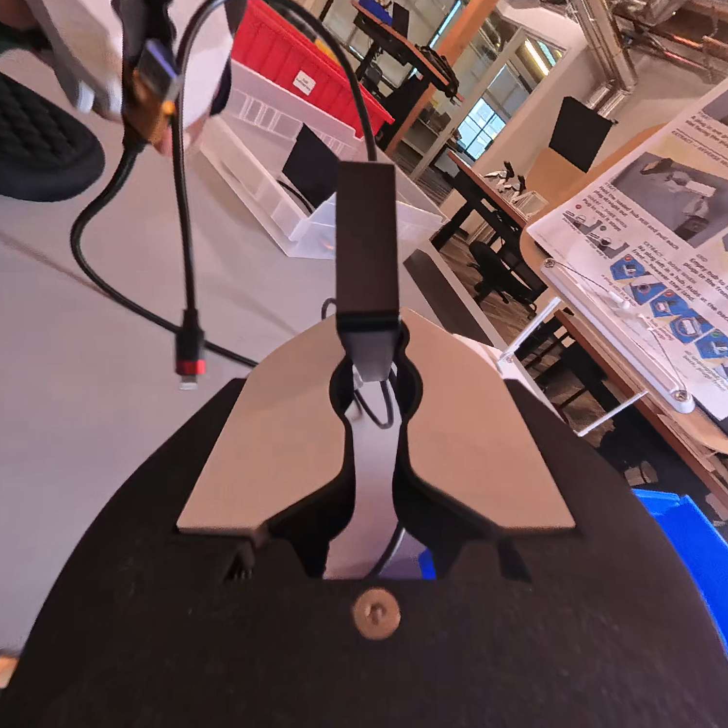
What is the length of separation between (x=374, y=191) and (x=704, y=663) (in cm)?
7.9

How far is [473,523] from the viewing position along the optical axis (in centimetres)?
6.6

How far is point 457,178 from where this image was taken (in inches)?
88.61

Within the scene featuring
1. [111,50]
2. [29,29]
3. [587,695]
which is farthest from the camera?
[29,29]

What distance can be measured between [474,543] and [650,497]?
327 millimetres

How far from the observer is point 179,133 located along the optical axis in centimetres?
13.4

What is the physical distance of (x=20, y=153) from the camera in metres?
0.25

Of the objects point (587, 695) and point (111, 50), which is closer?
point (587, 695)

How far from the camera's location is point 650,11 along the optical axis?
3.18 metres

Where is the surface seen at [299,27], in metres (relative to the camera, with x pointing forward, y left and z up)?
(0.929, 0.159, 0.845)

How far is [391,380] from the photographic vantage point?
1.203ft

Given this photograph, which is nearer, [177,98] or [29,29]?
[177,98]

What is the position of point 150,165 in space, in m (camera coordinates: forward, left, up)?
(0.365, 0.202, 0.190)

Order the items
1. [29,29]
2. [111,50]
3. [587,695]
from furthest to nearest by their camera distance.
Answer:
[29,29] > [111,50] > [587,695]

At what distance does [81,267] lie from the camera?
24.1cm

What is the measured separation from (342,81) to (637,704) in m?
0.98

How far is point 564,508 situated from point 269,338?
0.27 meters

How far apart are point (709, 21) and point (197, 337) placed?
17.223 feet

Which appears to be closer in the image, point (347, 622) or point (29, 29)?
point (347, 622)

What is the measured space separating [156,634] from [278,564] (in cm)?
1.6

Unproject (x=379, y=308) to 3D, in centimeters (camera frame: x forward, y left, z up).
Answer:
(6.2, -0.3, 0.9)

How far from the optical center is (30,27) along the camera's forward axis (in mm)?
150

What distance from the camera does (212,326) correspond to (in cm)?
27.9
